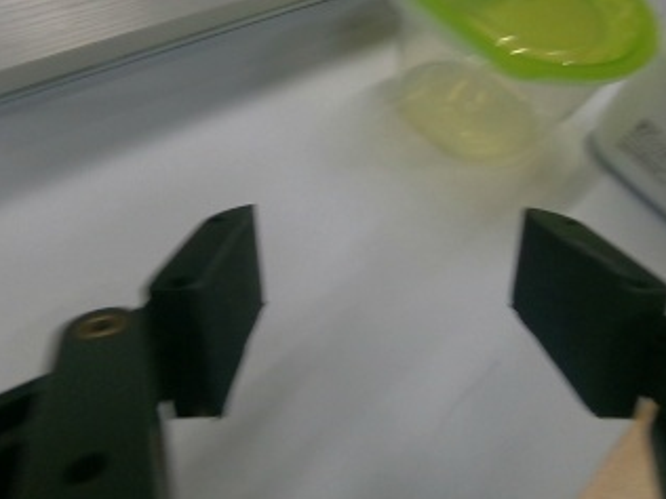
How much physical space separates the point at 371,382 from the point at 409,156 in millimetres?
103

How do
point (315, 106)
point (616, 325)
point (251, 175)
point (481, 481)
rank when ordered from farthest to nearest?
point (315, 106)
point (251, 175)
point (481, 481)
point (616, 325)

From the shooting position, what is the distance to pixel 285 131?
0.20m

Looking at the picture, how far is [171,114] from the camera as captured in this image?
0.19 m

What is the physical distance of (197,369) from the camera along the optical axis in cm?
7.8

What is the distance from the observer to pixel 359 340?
15.4 cm

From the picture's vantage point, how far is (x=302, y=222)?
176mm

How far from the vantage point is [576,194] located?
20.7 centimetres

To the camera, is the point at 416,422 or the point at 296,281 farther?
the point at 296,281

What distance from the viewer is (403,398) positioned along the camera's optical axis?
146mm

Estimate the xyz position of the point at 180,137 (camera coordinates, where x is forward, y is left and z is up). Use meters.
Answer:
(0.188, 0.061, 0.045)

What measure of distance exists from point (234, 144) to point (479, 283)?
11.3cm

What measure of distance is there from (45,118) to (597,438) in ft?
0.77

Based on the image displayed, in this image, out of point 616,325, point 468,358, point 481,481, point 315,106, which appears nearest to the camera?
point 616,325

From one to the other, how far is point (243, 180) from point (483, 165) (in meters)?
0.11

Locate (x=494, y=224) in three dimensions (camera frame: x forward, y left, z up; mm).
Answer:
(190, -68, 11)

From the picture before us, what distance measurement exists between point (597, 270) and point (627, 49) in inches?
5.09

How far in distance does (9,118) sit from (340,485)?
0.18m

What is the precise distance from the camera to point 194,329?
0.07 m

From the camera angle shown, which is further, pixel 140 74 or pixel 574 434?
pixel 140 74

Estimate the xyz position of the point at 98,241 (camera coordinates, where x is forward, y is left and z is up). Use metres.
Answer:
(0.159, 0.080, 0.003)

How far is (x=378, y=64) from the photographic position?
0.23m

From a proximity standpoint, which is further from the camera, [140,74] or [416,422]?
[140,74]
